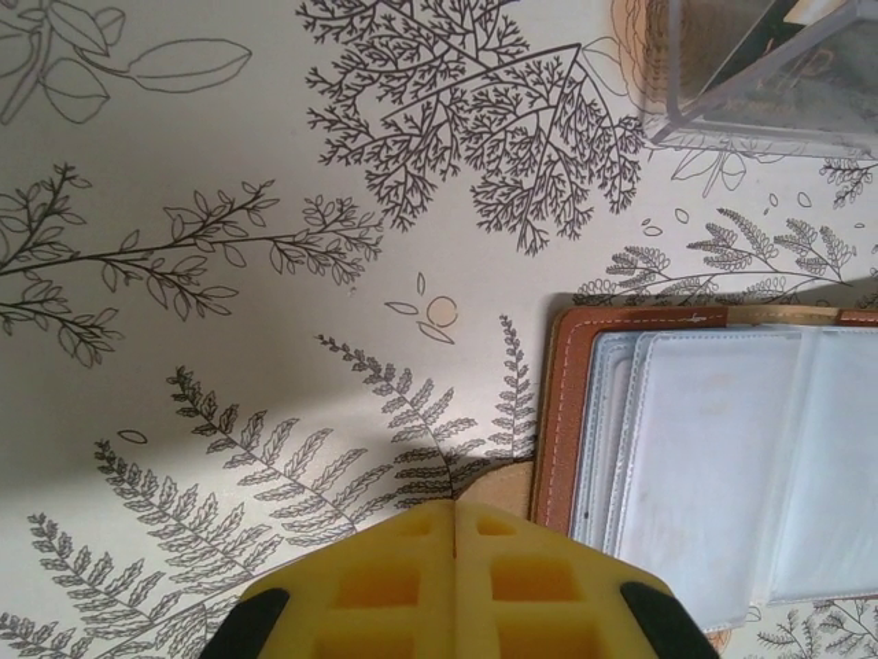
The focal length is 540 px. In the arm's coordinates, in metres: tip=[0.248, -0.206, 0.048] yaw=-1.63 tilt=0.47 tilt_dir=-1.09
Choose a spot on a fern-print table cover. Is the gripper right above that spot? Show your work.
Fern-print table cover: pixel (299, 229)
Spot straight below the gripper: (392, 447)
Error right in the image ~ -0.018 m
Error up in the image ~ 0.051 m
Image right, in the arm's axes = (cos(yaw), sin(yaw)) = (cos(-1.63), sin(-1.63)) = (-0.059, -0.998)
Image up, in the arm's axes = (-sin(yaw), cos(yaw)) = (0.998, -0.059)
Move = error right * image right + error up * image up = -0.018 * (-0.059, -0.998) + 0.051 * (0.998, -0.059) = (0.052, 0.015) m
New position = tip + move = (0.248, -0.206) + (0.052, 0.015) = (0.300, -0.191) m
Length of the move = sqrt(0.052**2 + 0.015**2) = 0.054 m
Lined up (within 0.02 m)? 0.054 >= 0.02, so no
